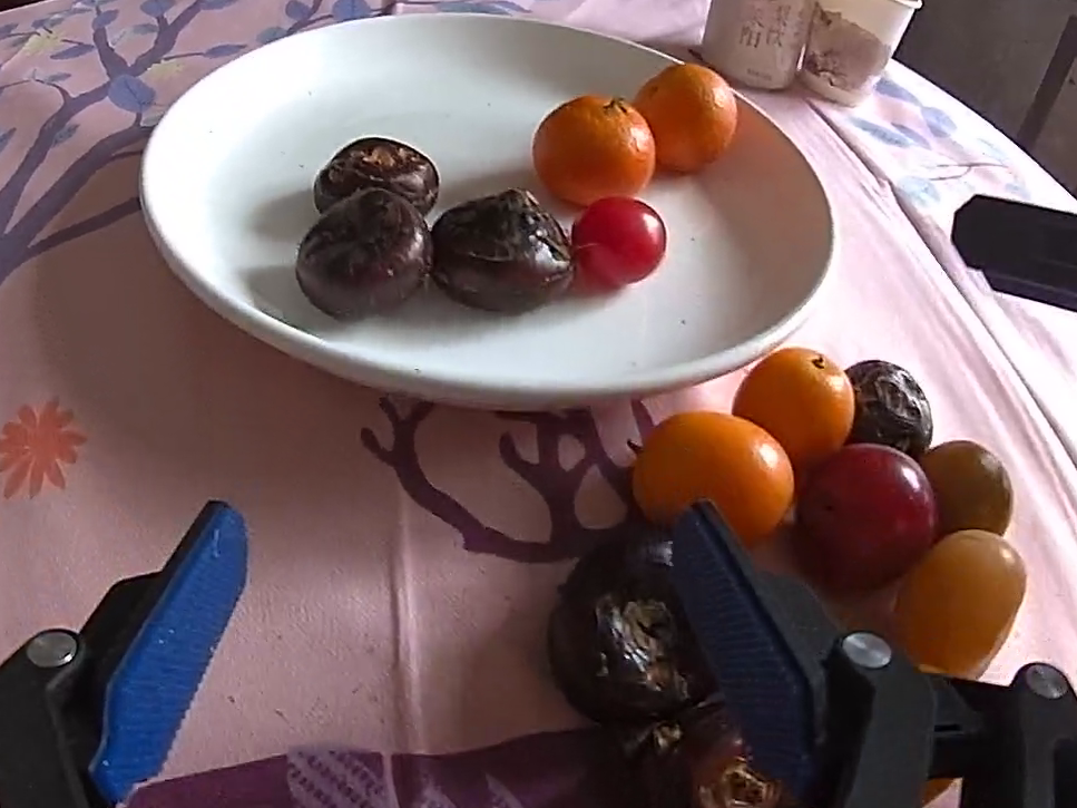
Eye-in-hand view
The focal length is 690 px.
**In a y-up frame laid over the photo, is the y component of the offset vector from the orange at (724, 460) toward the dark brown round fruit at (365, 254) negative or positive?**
positive

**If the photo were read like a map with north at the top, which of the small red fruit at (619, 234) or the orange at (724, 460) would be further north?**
the small red fruit

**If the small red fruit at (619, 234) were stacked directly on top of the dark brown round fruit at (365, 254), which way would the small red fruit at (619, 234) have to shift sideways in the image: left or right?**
left

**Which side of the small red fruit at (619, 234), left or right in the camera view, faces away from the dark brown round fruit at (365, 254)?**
right

